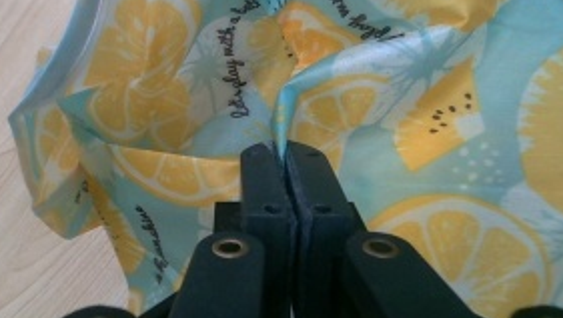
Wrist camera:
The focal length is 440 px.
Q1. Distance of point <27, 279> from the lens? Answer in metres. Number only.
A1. 0.227

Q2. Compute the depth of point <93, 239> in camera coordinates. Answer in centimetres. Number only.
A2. 23.2

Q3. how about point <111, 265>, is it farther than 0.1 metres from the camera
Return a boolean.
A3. True

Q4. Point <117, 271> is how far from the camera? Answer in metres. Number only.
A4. 0.225

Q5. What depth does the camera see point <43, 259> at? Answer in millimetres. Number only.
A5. 230

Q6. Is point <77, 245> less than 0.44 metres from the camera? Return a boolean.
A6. True

